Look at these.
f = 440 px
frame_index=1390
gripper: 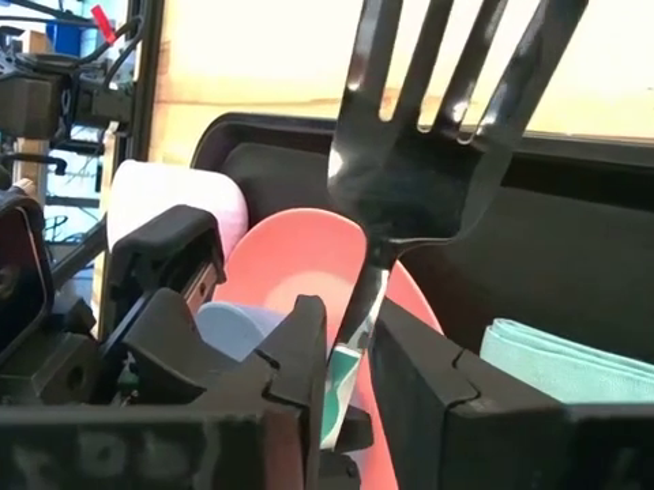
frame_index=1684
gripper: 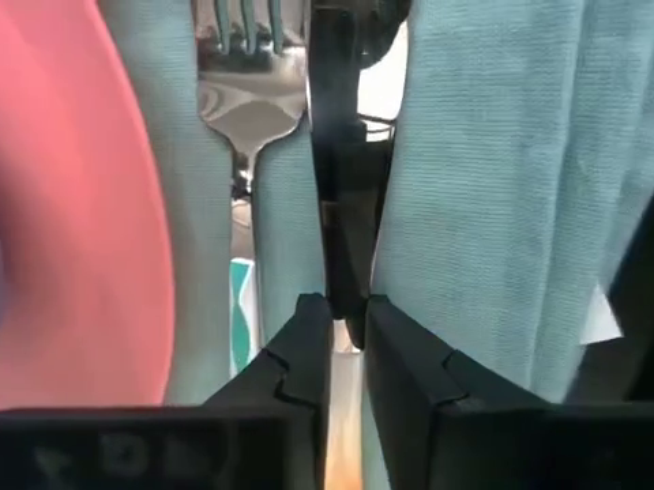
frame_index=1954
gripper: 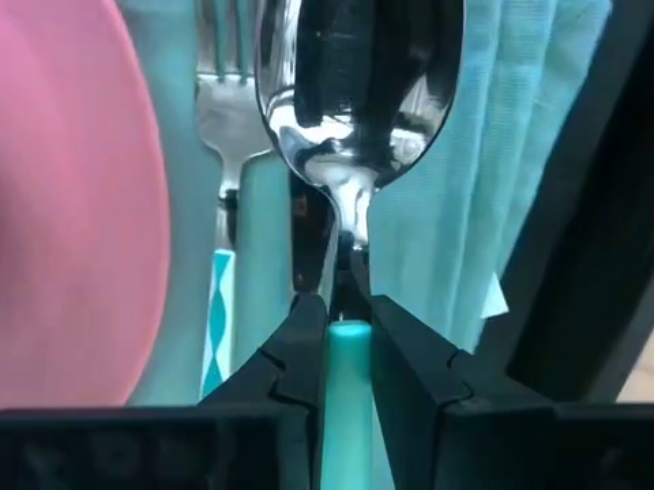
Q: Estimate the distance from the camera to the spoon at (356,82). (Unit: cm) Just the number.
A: 10.9
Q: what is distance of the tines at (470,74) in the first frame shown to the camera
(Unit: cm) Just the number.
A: 8.3
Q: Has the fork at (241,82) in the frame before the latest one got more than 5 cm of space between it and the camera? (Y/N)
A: Y
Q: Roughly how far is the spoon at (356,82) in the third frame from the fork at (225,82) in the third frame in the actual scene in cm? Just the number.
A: 3.7
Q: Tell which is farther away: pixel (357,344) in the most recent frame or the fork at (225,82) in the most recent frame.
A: fork at (225,82) in the most recent frame
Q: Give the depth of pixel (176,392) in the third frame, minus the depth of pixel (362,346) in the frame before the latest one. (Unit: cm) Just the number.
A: 4.2
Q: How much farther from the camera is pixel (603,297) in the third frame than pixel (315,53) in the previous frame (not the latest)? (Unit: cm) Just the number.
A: 2.8
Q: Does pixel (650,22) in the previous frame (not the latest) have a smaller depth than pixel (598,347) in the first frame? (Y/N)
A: Y
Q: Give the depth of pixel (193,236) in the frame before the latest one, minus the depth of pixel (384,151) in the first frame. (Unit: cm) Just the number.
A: 2.0
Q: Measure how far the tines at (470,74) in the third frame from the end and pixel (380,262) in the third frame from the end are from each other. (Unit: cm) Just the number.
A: 4.1
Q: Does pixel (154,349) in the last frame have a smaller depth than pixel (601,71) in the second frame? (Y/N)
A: N
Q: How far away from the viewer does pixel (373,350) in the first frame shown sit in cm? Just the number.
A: 9.7
